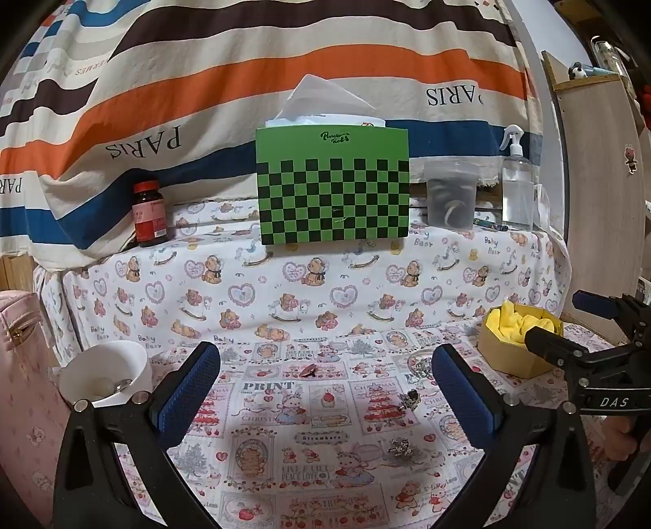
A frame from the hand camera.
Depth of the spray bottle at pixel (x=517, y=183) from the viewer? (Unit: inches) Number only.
13.8
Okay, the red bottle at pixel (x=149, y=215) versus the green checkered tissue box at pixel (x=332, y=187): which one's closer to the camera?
green checkered tissue box
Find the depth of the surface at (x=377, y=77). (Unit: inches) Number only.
12.0
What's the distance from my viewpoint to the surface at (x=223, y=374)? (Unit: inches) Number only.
10.1
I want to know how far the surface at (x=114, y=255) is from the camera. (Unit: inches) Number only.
11.1
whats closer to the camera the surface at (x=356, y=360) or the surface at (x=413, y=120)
surface at (x=356, y=360)
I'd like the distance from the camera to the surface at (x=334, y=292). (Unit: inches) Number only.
12.7
